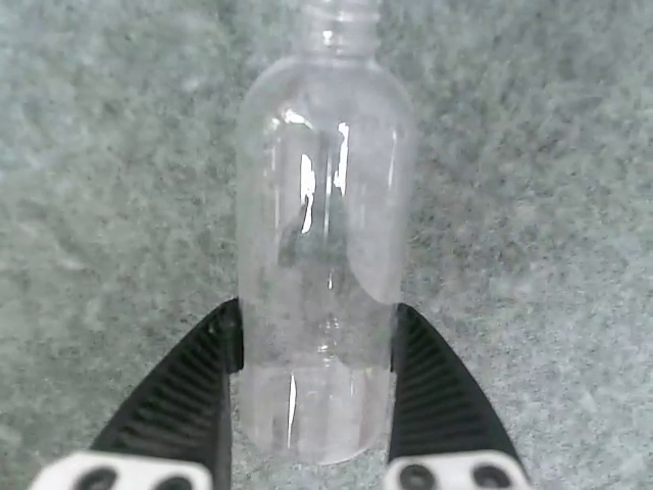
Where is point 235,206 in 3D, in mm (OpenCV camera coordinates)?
(-29, -11, 133)

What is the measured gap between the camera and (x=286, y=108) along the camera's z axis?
114 millimetres

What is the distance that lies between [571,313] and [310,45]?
4.91 inches

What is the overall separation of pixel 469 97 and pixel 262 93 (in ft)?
0.19

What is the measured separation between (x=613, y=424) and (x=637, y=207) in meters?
0.09

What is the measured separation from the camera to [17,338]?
5.40 inches

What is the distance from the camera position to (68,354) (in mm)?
141

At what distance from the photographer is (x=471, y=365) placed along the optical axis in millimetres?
163

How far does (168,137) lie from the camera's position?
4.88 inches

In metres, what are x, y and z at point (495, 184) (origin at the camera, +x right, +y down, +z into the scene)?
(0.049, -0.019, 0.142)

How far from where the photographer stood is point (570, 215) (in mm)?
149

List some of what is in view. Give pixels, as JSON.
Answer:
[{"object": "uncapped bottle", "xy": [321, 204]}]

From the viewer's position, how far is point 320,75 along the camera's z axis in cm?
11.3

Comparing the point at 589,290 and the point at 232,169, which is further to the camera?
the point at 589,290

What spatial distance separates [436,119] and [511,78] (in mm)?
24

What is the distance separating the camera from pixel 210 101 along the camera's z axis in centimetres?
12.2

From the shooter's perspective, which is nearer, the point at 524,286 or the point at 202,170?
the point at 202,170

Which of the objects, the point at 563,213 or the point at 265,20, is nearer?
the point at 265,20
